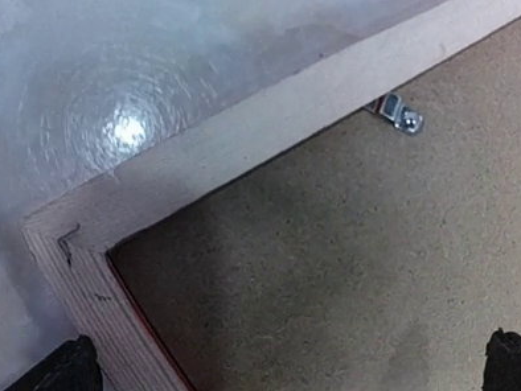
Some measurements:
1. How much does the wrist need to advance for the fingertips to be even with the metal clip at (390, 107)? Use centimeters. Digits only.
6.9
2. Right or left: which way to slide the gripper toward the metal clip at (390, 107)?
right
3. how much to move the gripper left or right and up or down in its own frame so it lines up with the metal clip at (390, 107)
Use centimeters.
3.2 to the right; 3.3 up
